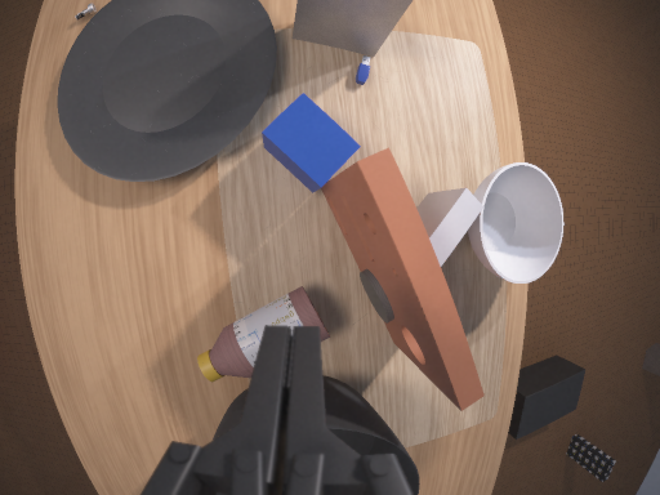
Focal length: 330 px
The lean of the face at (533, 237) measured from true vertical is 31 deg.
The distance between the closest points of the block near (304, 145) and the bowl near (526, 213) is 127 millimeters.
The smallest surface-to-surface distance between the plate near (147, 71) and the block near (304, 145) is 23 millimeters.
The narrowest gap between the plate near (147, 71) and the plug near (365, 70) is 85 millimeters.
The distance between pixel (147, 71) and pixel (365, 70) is 232 millimeters.
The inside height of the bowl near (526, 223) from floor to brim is 57 millimeters.
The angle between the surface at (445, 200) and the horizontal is 90 deg.
